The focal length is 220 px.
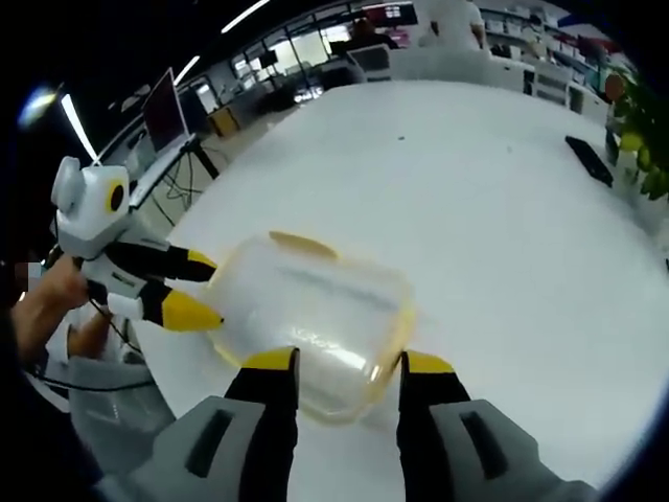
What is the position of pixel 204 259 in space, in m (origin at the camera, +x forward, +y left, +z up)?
(0.188, 0.138, -0.005)

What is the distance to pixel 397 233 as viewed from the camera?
0.811 feet

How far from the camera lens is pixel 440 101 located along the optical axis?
0.461m

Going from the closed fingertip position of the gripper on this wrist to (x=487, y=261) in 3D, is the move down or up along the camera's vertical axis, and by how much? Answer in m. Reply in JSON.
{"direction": "up", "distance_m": 0.048}

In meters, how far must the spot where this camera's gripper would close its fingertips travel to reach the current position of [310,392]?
0.065

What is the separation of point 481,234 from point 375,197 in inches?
5.78

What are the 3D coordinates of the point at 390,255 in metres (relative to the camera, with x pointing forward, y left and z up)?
(0.233, -0.050, -0.001)

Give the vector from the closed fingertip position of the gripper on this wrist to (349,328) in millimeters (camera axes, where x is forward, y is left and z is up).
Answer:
(41, 7, -4)

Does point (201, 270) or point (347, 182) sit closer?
point (201, 270)

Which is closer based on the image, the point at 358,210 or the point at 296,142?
the point at 358,210

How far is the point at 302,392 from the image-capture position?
0.146m

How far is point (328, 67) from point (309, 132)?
412.1 centimetres

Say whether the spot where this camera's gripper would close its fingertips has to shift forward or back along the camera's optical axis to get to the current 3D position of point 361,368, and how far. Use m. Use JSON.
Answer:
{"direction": "forward", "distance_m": 0.021}

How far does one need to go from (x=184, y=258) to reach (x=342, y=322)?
0.161 metres

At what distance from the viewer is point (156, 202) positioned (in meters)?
0.677

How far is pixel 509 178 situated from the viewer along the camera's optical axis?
0.247 metres

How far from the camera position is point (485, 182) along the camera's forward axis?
255 millimetres

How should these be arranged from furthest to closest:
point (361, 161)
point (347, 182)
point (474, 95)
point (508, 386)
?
point (474, 95) → point (361, 161) → point (347, 182) → point (508, 386)

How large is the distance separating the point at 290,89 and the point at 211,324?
5.230 metres

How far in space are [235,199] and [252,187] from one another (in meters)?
0.044

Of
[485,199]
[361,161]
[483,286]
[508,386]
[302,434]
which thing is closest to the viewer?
[508,386]

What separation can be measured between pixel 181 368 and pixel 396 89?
3.080ft

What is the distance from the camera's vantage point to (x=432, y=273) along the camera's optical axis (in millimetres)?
208

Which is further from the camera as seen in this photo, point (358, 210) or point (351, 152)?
point (351, 152)

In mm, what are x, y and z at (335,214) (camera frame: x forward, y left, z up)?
(294, 12, 53)

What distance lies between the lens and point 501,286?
0.577 ft

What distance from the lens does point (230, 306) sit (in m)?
0.195
